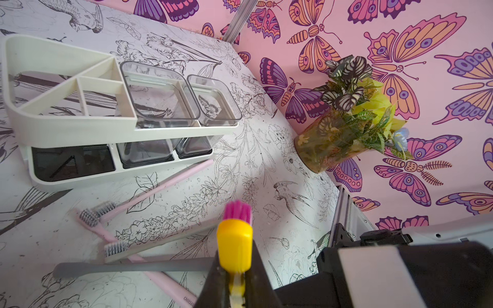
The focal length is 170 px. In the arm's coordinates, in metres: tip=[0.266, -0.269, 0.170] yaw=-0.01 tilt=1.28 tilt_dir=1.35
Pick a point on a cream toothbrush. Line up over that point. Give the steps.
Cream toothbrush: pixel (161, 245)
Going straight down, the gripper lands at: (157, 283)
Offset right in the image ≈ -0.007 m (measured parallel to the ground, though from here the point appears right of the landing spot)
Offset up in the image ≈ 0.035 m
Image right, in the arm's axes = (cos(yaw), sin(yaw)) = (cos(-0.01), sin(-0.01)) = (1.000, -0.010)
Image up, in the arm's axes = (-sin(yaw), cos(yaw)) = (0.010, 1.000)
Move = offset right · image right + offset up · image up = -0.007 · (1.000, -0.010) + 0.035 · (0.010, 1.000) = (-0.007, 0.035) m
Goal = tip + move = (0.266, -0.269) + (-0.007, 0.035) = (0.259, -0.234) m
Length of the move = √((-0.007)² + 0.035²) = 0.036 m
Lined up before moving (within 0.02 m)? 0.036 ≥ 0.02, so no
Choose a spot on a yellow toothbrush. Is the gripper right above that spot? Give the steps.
Yellow toothbrush: pixel (234, 244)
Going straight down, the gripper lands at: (157, 283)
Offset right in the image ≈ -0.020 m (measured parallel to the ground, though from here the point appears right of the landing spot)
Offset up in the image ≈ -0.007 m (measured parallel to the ground, though from here the point appears above the landing spot)
Image right, in the arm's axes = (cos(yaw), sin(yaw)) = (cos(-0.01), sin(-0.01)) = (1.000, -0.010)
Image up, in the arm's axes = (-sin(yaw), cos(yaw)) = (0.010, 1.000)
Move = offset right · image right + offset up · image up = -0.020 · (1.000, -0.010) + (-0.007) · (0.010, 1.000) = (-0.020, -0.007) m
Goal = tip + move = (0.266, -0.269) + (-0.020, -0.007) = (0.246, -0.276) m
Length of the move = √((-0.020)² + (-0.007)²) = 0.021 m
Lined up (within 0.02 m)? 0.021 ≥ 0.02, so no
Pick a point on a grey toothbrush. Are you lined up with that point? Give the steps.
Grey toothbrush: pixel (128, 266)
Going straight down, the gripper lands at: (157, 283)
Offset right in the image ≈ -0.034 m
Offset up in the image ≈ 0.011 m
Image right, in the arm's axes = (cos(yaw), sin(yaw)) = (cos(-0.01), sin(-0.01)) = (1.000, -0.010)
Image up, in the arm's axes = (-sin(yaw), cos(yaw)) = (0.010, 1.000)
Move = offset right · image right + offset up · image up = -0.034 · (1.000, -0.010) + 0.011 · (0.010, 1.000) = (-0.034, 0.011) m
Goal = tip + move = (0.266, -0.269) + (-0.034, 0.011) = (0.232, -0.258) m
Length of the move = √((-0.034)² + 0.011²) = 0.036 m
Lined up (within 0.02 m)? 0.036 ≥ 0.02, so no
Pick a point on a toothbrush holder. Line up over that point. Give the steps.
Toothbrush holder: pixel (79, 131)
Going straight down, the gripper lands at: (157, 283)
Offset right in the image ≈ -0.109 m
Offset up in the image ≈ 0.074 m
Image right, in the arm's axes = (cos(yaw), sin(yaw)) = (cos(-0.01), sin(-0.01)) = (1.000, -0.010)
Image up, in the arm's axes = (-sin(yaw), cos(yaw)) = (0.010, 1.000)
Move = offset right · image right + offset up · image up = -0.109 · (1.000, -0.010) + 0.074 · (0.010, 1.000) = (-0.108, 0.075) m
Goal = tip + move = (0.266, -0.269) + (-0.108, 0.075) = (0.158, -0.194) m
Length of the move = √((-0.108)² + 0.075²) = 0.131 m
Lined up before moving (within 0.02 m)? 0.131 ≥ 0.02, so no
